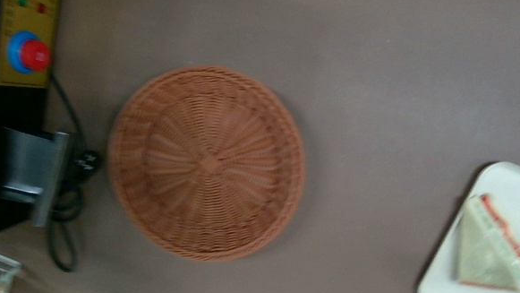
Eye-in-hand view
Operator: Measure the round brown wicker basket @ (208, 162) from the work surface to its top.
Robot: around 54 mm
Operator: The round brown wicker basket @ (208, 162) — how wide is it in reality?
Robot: around 295 mm
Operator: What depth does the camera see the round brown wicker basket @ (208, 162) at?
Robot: around 553 mm
